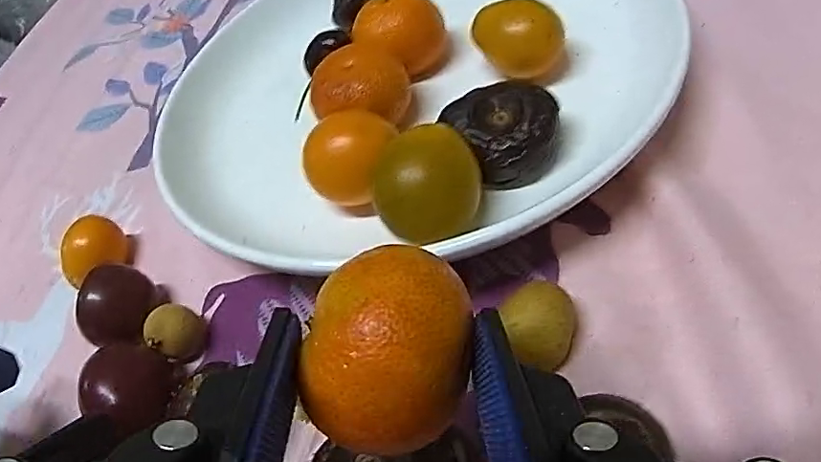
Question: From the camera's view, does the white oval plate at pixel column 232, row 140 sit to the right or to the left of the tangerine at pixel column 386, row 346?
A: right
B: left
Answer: B

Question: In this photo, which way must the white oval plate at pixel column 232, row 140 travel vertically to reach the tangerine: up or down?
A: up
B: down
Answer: B

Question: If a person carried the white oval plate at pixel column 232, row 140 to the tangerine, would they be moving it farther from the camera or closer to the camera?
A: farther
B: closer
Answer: B

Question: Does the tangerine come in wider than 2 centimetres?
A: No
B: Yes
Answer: B

